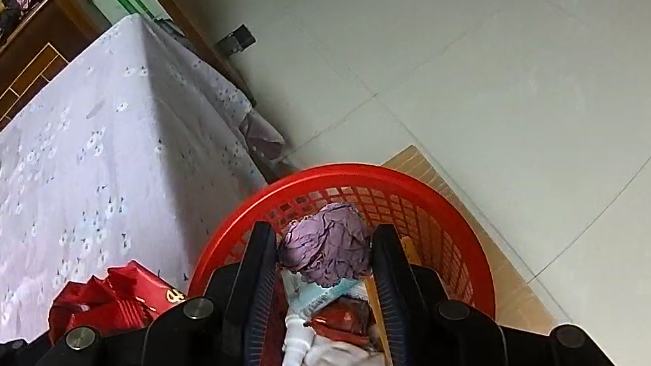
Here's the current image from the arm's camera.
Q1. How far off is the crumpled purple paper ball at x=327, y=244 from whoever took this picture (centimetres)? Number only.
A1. 11.6

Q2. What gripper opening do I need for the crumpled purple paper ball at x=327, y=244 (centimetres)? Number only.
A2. 2.9

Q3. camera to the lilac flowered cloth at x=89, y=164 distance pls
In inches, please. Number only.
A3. 18.4

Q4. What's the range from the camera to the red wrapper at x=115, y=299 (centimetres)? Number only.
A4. 15.1

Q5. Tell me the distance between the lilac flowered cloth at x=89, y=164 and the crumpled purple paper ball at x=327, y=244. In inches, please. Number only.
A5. 18.5

